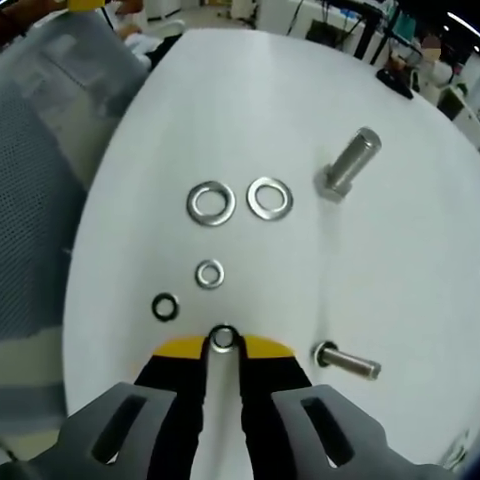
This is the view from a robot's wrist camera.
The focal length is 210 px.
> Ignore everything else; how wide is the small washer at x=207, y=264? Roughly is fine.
2 centimetres
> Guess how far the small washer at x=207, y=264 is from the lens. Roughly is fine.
14 centimetres
